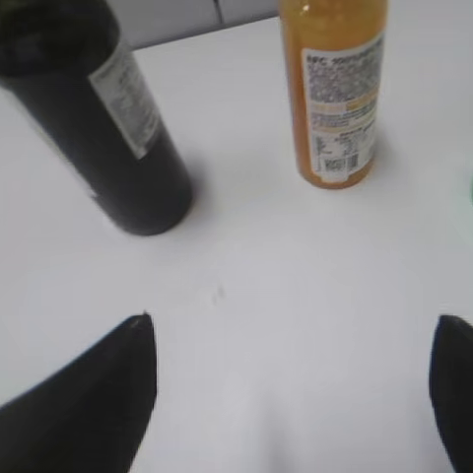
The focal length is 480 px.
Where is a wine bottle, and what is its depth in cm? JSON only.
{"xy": [84, 118], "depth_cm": 20.5}
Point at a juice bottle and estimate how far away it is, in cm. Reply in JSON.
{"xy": [338, 89], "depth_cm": 22.8}
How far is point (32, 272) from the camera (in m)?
0.309
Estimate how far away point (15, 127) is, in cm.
36.8
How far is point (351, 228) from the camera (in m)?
0.302
